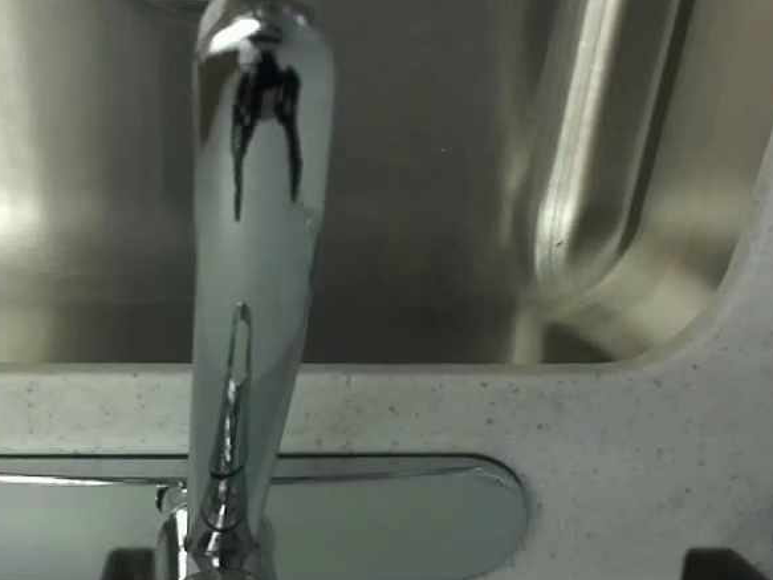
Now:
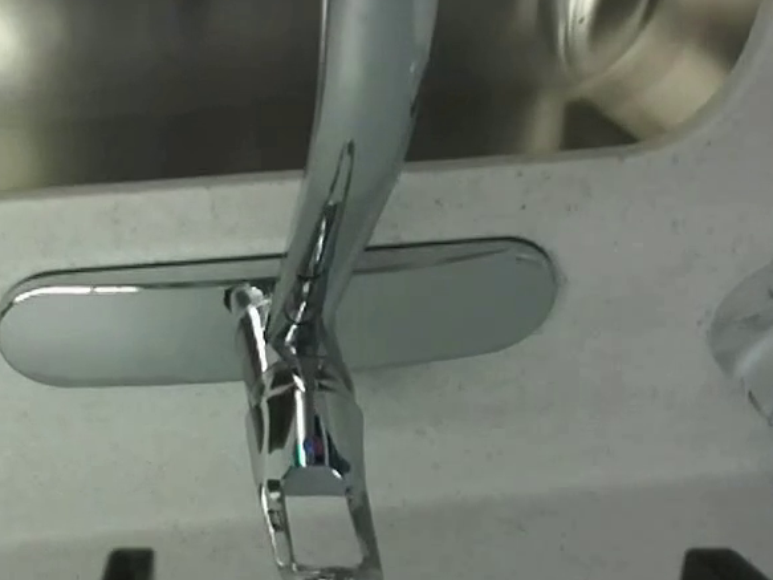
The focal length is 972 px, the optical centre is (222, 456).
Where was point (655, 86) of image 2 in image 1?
[636, 309]
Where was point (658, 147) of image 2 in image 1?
[638, 367]
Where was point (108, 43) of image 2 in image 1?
[65, 233]
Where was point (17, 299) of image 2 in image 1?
out of view
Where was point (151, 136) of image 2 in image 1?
[98, 326]
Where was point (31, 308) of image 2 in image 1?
out of view
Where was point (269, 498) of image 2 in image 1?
out of view
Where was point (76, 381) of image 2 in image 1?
out of view
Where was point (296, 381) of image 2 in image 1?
out of view
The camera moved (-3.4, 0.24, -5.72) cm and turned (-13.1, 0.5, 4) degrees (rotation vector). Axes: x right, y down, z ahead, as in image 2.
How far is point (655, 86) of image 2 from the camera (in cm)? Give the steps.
In image 1: (636, 309)
Lens distortion: small
Corrected for the turn = (636, 309) rotated by (13.1, -0.5, -4) degrees = (634, 39)
Parallax in y = 39 - 86 = -47 px
Pixels from centre = 39 - 456 = -417 px
Depth = (focal length * move down - pixels from centre * move ahead) / parallax = (972 * 0.24 - (-417) * (-5.72)) / (-47) = (233.28 - 2385.24) / (-47) = -2151.96 / (-47) = 45.8 cm
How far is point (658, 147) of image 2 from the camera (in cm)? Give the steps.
In image 1: (638, 367)
Lens distortion: small
Corrected for the turn = (638, 367) rotated by (13.1, -0.5, -4) degrees = (634, 104)
Parallax in y = 104 - 147 = -43 px
Pixels from centre = 104 - 456 = -352 px
Depth = (focal length * move down - pixels from centre * move ahead) / parallax = (972 * 0.24 - (-352) * (-5.72)) / (-43) = (233.28 - 2013.44) / (-43) = -1780.16 / (-43) = 41.4 cm
